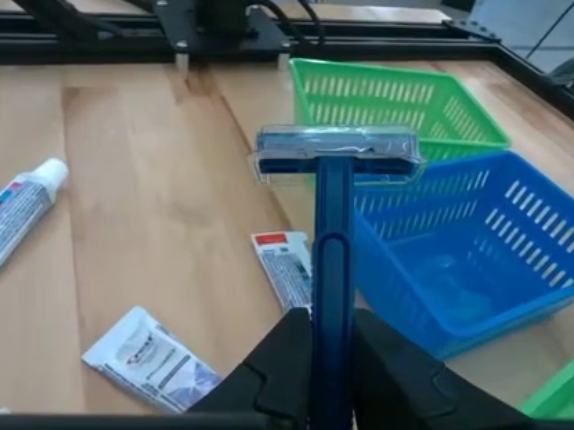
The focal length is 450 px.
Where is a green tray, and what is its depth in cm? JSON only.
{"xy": [347, 94], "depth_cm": 38.7}
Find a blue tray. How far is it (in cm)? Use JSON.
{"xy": [483, 248], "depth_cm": 32.1}
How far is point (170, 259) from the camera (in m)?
0.272
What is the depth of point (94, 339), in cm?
22.7
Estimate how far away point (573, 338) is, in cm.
28.0
